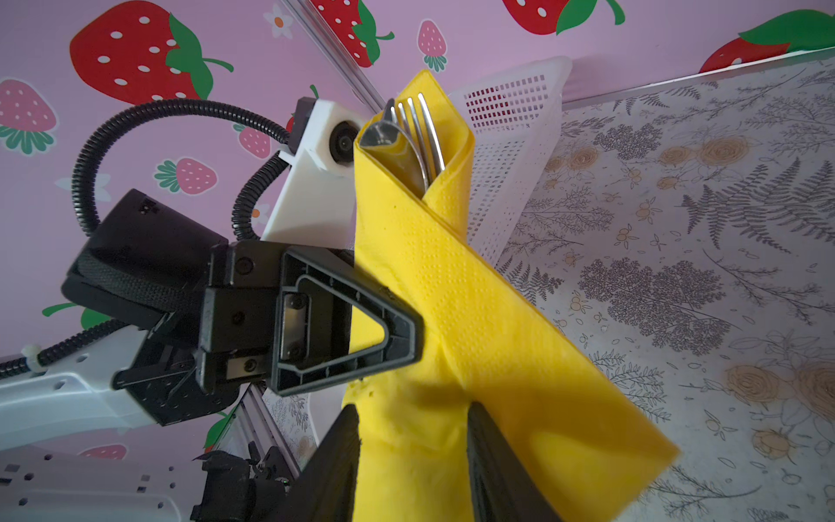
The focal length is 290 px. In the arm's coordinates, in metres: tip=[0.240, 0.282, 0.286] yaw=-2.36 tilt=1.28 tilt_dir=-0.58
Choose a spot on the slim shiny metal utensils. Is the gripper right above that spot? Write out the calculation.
Slim shiny metal utensils: at (413, 135)
Going straight down, the gripper lands at: (417, 425)
Offset right in the picture ≈ 0.031 m
Offset up in the picture ≈ 0.082 m
Picture right, in the arm's axes = (cos(yaw), sin(yaw)) = (cos(-2.36), sin(-2.36)) = (-0.710, -0.704)
Picture up, in the arm's axes = (-sin(yaw), cos(yaw)) = (0.704, -0.710)
Move = offset right × picture right + offset up × picture up = 0.031 × (-0.710, -0.704) + 0.082 × (0.704, -0.710) = (0.036, -0.080) m
Goal = tip + move = (0.240, 0.282) + (0.036, -0.080) = (0.276, 0.202) m
Distance to move = √(0.036² + (-0.080)²) = 0.088 m
Lined up (within 0.02 m)? 0.088 ≥ 0.02, so no
